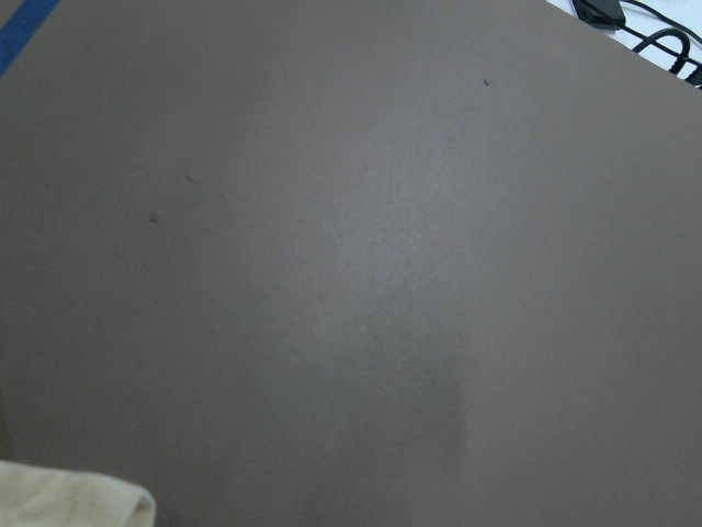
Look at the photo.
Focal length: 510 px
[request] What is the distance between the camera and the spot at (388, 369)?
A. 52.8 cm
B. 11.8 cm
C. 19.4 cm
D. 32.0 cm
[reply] C
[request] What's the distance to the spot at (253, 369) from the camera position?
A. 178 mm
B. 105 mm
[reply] A
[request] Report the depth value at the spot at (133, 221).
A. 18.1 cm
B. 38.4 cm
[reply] A
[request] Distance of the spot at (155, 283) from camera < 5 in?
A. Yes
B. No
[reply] B
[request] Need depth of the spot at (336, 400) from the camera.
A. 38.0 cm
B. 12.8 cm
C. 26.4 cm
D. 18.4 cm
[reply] D
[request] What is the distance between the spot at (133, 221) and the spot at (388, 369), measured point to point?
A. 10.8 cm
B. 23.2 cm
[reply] A
